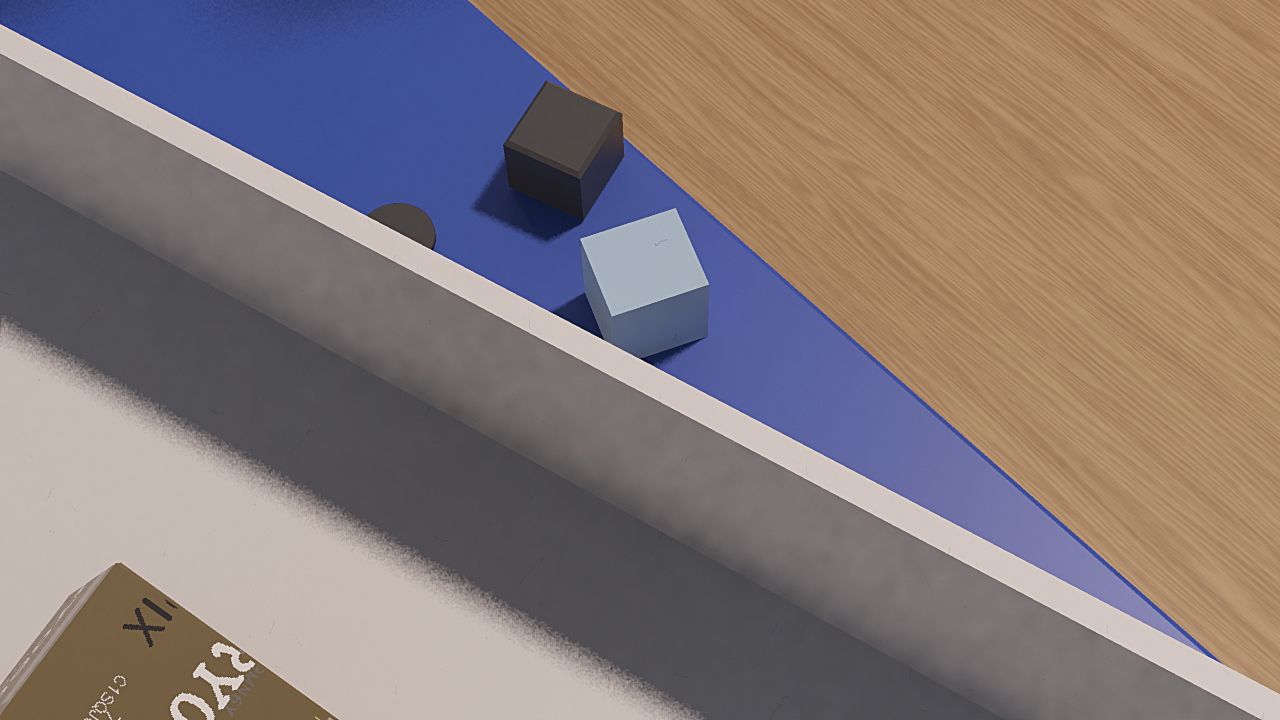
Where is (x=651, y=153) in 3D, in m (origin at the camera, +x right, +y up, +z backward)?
(0.010, 0.172, -1.649)

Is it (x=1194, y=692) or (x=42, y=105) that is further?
(x=42, y=105)

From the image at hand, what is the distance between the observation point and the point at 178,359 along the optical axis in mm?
502

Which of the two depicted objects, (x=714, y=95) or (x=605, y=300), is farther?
(x=714, y=95)

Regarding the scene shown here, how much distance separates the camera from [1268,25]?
169.7 cm

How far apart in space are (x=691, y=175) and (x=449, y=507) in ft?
3.86

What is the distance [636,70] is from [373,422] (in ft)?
4.02

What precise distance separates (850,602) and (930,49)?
130.0 cm

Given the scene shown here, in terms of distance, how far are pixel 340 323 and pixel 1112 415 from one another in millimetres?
1139

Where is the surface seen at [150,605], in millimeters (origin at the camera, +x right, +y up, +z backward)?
(-92, -46, -374)

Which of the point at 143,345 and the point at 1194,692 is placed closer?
the point at 1194,692

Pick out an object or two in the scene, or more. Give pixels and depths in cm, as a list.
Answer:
- cube (564, 149): 50.7 cm

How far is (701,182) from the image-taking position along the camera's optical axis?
5.365 feet

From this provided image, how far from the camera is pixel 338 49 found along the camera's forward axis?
0.55 m

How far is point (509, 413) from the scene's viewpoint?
0.47 metres

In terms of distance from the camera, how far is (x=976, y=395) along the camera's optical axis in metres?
1.54

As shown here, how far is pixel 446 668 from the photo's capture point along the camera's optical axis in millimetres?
463

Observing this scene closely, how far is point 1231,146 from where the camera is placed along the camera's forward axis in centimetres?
164.2
